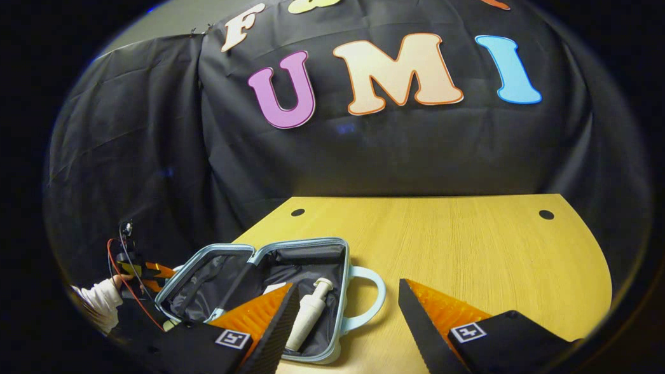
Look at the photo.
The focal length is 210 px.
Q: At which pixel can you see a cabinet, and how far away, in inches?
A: I don't see any cabinet in this image.
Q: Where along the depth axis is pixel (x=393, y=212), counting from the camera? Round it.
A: 26 inches
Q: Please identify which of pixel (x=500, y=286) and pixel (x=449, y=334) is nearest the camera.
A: Pixel (x=449, y=334)
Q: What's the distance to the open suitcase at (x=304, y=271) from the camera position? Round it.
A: 18 inches
